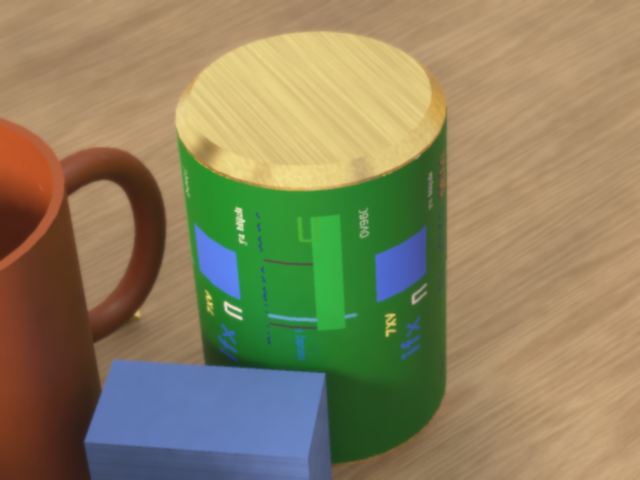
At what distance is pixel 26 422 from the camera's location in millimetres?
446

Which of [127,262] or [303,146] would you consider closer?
[303,146]

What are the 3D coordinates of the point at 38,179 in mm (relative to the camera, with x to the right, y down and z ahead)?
(-80, -17, 467)

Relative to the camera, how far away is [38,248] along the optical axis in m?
0.425

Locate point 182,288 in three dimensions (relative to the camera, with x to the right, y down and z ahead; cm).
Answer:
(-4.7, 1.6, 55.8)

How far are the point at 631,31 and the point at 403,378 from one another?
10.16 inches

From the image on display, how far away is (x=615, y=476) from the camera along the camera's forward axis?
481 millimetres

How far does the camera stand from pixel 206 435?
440 mm

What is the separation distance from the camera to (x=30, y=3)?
715 millimetres

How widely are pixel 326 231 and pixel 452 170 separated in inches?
7.15

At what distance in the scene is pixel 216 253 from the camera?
45.0cm

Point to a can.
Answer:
(323,226)

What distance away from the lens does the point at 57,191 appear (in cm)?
44.0

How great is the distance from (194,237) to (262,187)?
43 mm

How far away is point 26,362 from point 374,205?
10.1 centimetres

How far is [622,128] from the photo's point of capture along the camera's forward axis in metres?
0.620

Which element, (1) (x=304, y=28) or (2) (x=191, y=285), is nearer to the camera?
(2) (x=191, y=285)

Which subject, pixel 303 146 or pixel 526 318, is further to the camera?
pixel 526 318
